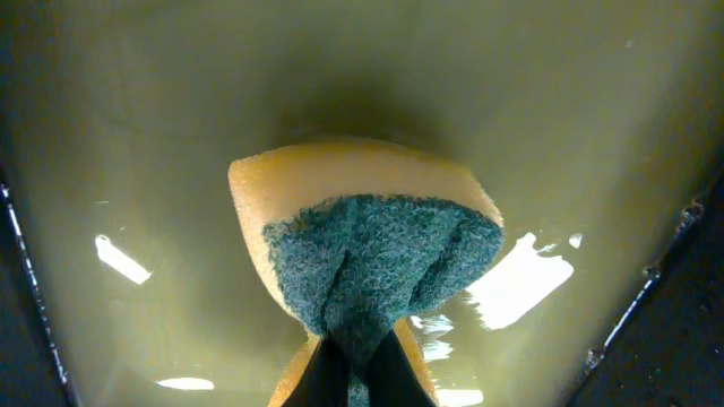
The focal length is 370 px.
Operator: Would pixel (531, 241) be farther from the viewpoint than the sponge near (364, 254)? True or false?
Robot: True
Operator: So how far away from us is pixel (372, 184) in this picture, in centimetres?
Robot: 7.0 cm
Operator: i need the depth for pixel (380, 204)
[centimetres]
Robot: 6.6 cm
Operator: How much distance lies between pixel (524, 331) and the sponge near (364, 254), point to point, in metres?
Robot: 0.083 m
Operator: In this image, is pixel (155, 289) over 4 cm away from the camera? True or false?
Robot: True
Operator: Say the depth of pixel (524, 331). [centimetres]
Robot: 12.3 cm
